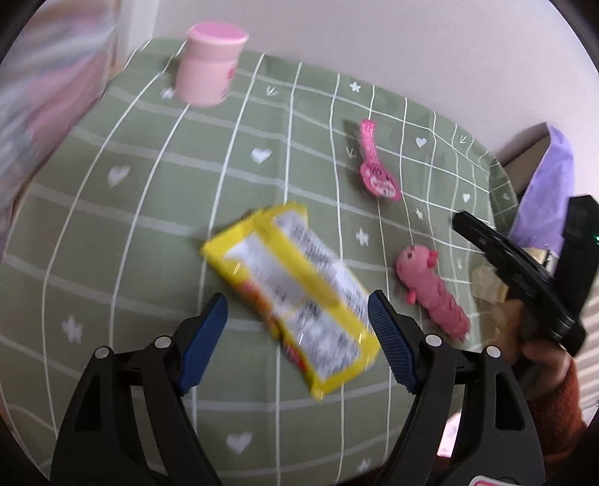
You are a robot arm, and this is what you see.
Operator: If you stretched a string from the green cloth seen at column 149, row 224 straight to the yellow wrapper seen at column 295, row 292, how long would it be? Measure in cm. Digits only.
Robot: 9.2
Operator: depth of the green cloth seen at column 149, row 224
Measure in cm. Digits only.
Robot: 11.3
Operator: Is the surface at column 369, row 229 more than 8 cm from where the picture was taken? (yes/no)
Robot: Yes.
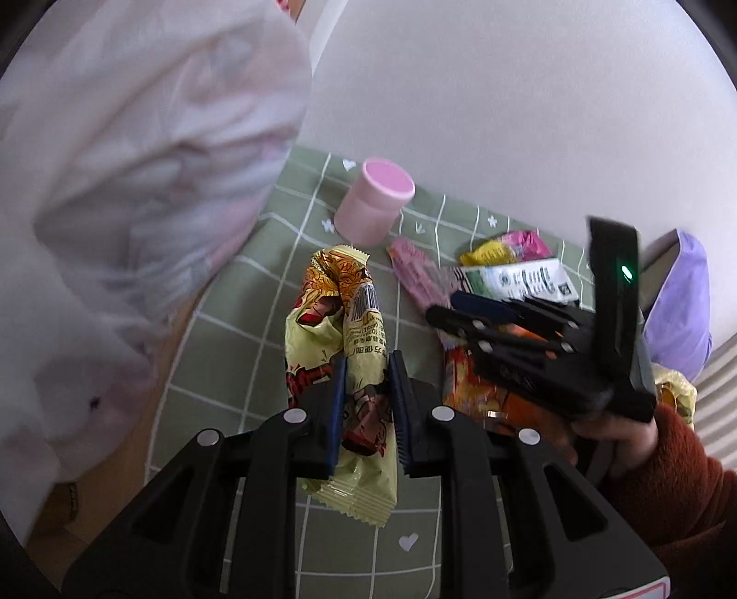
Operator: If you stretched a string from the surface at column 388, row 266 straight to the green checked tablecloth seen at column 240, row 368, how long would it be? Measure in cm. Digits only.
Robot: 15.6
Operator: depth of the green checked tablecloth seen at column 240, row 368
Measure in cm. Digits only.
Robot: 15.4
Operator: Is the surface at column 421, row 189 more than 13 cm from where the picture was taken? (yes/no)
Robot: Yes.
